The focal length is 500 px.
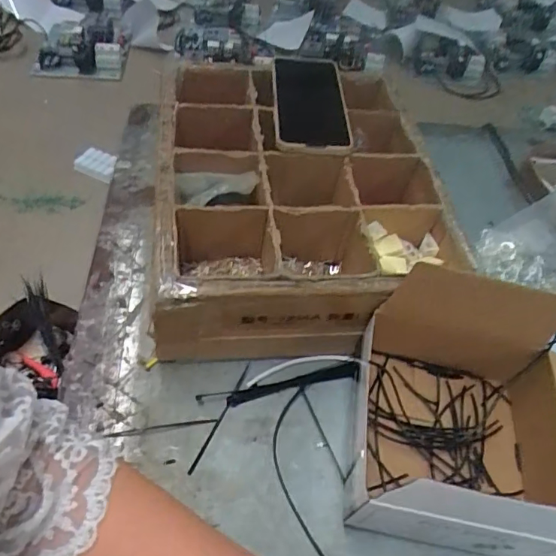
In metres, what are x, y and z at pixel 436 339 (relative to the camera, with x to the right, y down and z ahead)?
(0.138, 0.054, 0.431)

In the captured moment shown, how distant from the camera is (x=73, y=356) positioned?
44.0 cm

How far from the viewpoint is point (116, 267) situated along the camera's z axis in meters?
0.501

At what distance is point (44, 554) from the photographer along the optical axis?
0.867ft

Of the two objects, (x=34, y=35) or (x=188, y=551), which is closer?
(x=188, y=551)

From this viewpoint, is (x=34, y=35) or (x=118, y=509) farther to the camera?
(x=34, y=35)

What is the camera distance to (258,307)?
39.8 cm

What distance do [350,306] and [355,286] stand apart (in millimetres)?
22

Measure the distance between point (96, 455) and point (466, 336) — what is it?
0.988 feet

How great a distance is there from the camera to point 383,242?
0.480 metres

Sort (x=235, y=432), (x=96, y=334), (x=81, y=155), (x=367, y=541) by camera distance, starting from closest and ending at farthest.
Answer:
(x=367, y=541) → (x=235, y=432) → (x=96, y=334) → (x=81, y=155)

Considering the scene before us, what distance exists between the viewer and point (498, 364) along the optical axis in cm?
44.3

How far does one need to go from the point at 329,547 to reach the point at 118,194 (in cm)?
42.0

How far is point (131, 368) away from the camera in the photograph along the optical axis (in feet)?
1.443

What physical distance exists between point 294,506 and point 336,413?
8.4 centimetres

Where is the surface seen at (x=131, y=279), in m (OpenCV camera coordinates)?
(-0.146, 0.001, 0.496)

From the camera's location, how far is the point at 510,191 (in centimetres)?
68.9

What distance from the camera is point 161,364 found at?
44.3cm

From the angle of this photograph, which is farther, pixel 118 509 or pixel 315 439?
pixel 315 439

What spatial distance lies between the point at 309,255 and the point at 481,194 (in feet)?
1.166

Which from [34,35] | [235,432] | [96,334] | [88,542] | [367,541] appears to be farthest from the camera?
[34,35]

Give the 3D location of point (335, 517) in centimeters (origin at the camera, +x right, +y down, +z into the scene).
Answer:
(4.4, 18.3, 37.9)

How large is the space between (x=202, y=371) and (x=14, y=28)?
75.17 inches
